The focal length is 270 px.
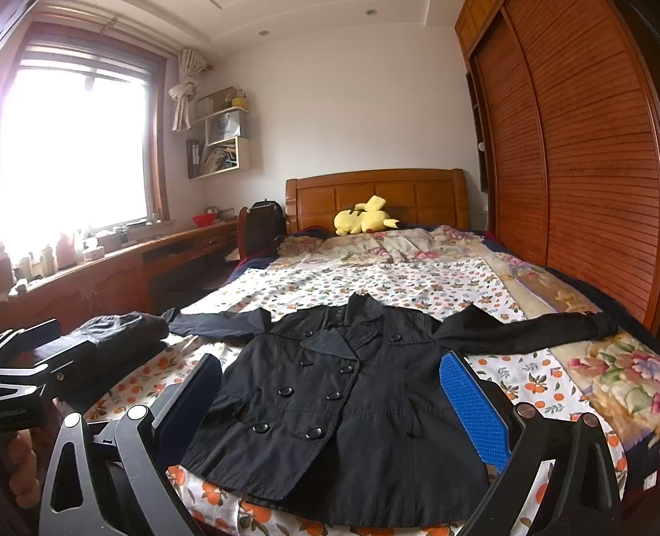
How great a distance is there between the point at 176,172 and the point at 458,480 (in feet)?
8.386

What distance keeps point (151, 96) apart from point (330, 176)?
1.774 m

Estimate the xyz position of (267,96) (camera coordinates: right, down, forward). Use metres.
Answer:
(-0.565, -1.573, 2.065)

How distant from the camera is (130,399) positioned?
393 mm

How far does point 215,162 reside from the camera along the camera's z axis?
2.123m

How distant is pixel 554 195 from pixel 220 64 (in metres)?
2.995

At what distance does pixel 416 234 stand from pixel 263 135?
5.218 feet

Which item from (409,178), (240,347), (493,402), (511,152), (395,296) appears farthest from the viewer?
(409,178)

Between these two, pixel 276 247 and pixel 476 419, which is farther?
pixel 276 247

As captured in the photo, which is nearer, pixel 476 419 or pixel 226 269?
pixel 476 419

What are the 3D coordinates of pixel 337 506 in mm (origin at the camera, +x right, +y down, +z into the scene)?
(8, 262, 211)

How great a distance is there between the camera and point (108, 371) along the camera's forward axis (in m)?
0.425

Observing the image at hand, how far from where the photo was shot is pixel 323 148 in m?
2.119

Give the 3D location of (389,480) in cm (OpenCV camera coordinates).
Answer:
(6.9, 24.8, 23.8)

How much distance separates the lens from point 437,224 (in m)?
1.950

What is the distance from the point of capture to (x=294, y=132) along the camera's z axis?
2.126m

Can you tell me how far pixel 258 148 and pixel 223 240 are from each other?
0.910m

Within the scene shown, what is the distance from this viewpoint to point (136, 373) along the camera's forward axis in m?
0.476

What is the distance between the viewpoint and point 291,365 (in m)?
0.535

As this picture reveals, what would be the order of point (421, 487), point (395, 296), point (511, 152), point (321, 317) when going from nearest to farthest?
point (421, 487), point (321, 317), point (395, 296), point (511, 152)

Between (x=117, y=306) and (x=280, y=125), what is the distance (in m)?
1.923

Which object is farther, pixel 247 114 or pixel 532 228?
pixel 247 114

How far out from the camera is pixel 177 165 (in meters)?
1.983
